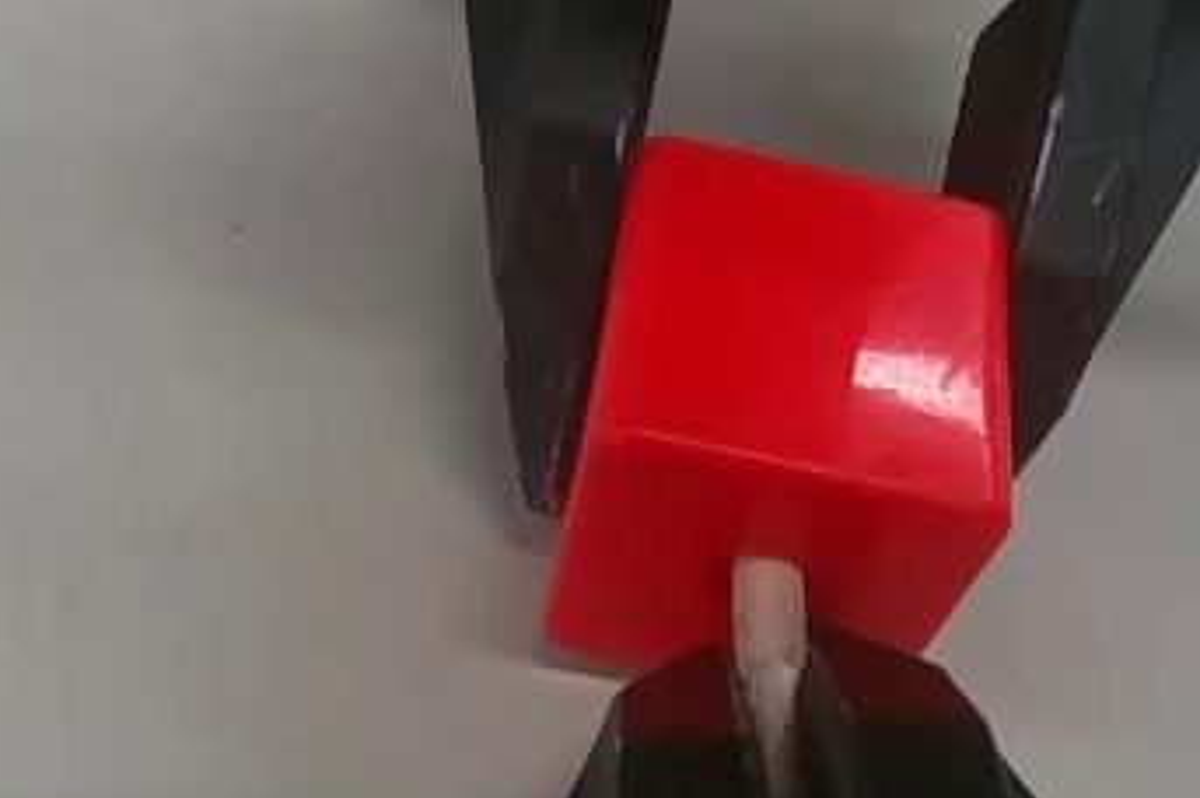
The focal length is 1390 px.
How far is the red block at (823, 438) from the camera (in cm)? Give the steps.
True span ≈ 2.9 cm
Endpoints: (592, 393), (1014, 476)
Span in the image = √((1014 - 592)² + (476 - 393)²) = 430 px
Depth = focal length · true span / span in the image = 1390 · 2.9 / 430 = 9.4 cm
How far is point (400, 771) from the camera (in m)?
0.107
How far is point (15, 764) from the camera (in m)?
0.104
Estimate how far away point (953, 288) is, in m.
0.101
